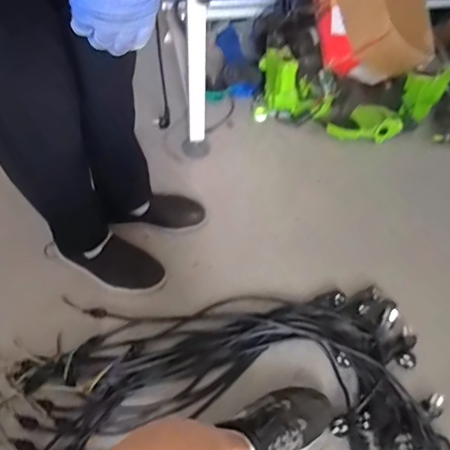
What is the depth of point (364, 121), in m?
1.272
